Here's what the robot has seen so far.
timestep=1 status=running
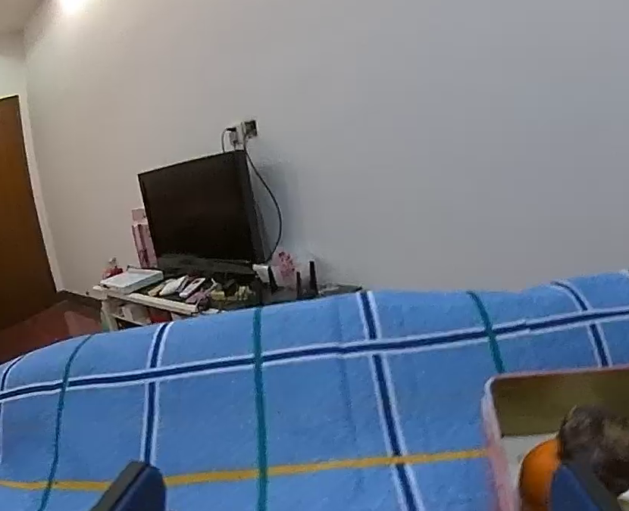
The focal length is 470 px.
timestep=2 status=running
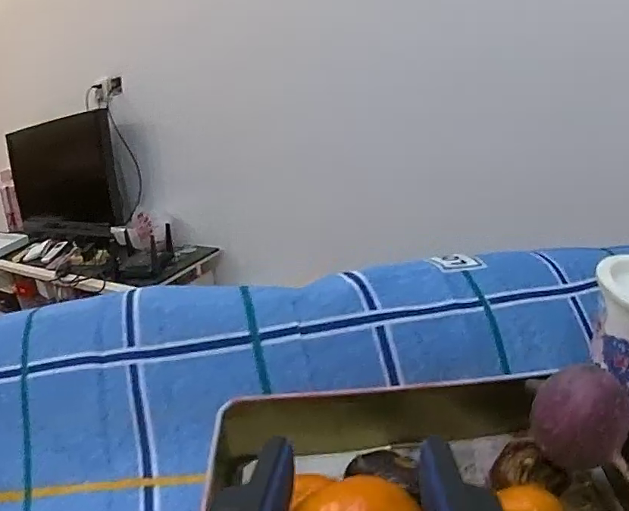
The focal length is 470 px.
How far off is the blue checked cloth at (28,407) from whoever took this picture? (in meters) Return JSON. {"answer_m": 0.24}
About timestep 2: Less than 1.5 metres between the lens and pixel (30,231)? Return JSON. {"answer": false}
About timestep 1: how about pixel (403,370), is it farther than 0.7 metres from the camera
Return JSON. {"answer": false}
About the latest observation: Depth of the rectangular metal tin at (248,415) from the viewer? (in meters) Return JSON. {"answer_m": 0.22}
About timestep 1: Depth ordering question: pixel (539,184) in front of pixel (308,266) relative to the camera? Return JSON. {"answer": true}
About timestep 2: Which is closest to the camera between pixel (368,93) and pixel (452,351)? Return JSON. {"answer": "pixel (452,351)"}
